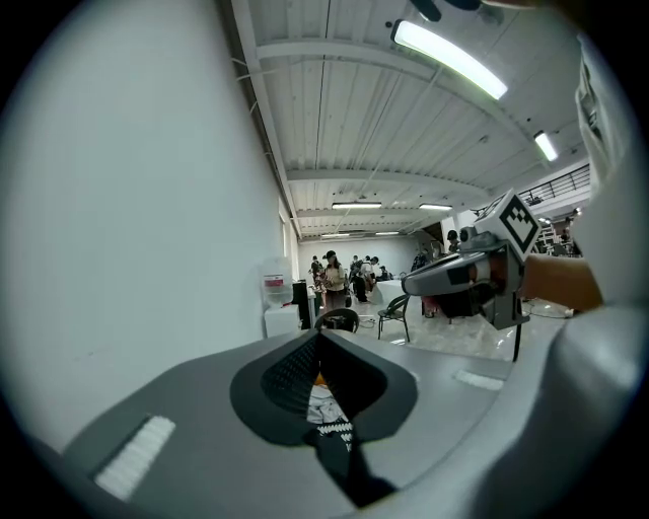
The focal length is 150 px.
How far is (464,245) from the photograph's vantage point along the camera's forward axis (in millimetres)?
169

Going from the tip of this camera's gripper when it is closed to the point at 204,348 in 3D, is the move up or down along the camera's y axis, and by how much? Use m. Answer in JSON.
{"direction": "down", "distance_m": 0.339}

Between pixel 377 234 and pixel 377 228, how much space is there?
0.709ft

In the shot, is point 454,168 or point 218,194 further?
point 454,168

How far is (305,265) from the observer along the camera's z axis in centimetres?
438.9

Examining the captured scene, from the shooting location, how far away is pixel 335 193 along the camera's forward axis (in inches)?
132.18

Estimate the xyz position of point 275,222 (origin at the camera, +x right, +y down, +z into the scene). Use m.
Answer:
(-0.780, -0.569, 2.404)

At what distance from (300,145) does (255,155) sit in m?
0.811

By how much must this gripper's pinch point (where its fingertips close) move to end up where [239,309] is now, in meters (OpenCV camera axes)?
(-0.552, 0.291, 0.790)

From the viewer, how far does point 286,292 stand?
132.1 cm

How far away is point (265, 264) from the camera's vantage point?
1353 mm

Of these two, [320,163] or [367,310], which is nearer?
[320,163]

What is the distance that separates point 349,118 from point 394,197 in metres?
2.664

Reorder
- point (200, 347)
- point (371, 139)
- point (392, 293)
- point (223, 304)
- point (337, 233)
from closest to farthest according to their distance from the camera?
point (200, 347), point (223, 304), point (371, 139), point (392, 293), point (337, 233)

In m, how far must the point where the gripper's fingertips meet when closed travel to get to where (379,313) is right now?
2.518

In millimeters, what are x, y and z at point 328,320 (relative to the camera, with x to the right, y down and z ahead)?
(52, 671, 1536)

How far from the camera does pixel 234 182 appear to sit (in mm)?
962

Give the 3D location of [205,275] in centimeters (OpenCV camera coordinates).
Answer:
(-55.1, 8.5, 61.1)

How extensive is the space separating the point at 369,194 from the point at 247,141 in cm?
298.6

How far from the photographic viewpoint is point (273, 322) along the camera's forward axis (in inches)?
47.75

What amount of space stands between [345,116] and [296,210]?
277.9 cm

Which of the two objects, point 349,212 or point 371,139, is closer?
point 371,139

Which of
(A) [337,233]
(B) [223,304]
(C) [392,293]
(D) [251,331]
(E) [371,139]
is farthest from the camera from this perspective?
(A) [337,233]

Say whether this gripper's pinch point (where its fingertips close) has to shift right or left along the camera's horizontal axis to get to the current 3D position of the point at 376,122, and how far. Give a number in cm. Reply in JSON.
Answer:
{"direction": "right", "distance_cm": 67.9}

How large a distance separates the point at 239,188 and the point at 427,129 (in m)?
2.503

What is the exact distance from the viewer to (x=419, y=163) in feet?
7.619

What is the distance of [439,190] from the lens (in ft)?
10.361
